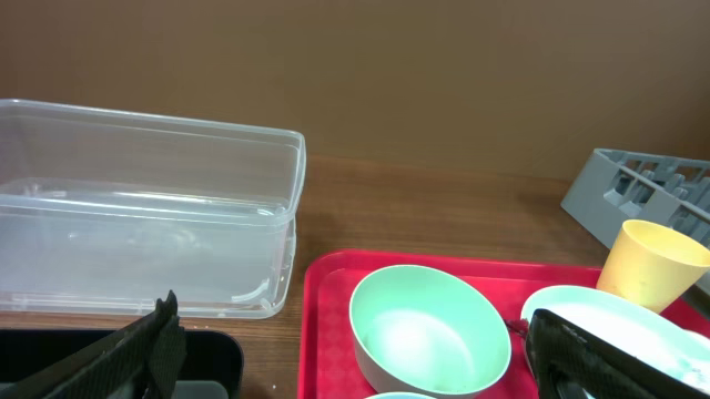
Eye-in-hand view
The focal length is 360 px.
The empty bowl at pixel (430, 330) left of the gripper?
No
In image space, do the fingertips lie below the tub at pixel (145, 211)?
Yes
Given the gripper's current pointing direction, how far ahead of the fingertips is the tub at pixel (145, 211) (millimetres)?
Approx. 144 mm
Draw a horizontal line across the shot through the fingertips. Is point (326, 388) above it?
No
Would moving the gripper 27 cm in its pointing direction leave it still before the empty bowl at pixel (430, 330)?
No
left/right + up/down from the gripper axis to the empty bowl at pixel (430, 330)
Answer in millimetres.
66 mm right, 169 mm down
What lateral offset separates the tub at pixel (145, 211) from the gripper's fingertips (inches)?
6 in left
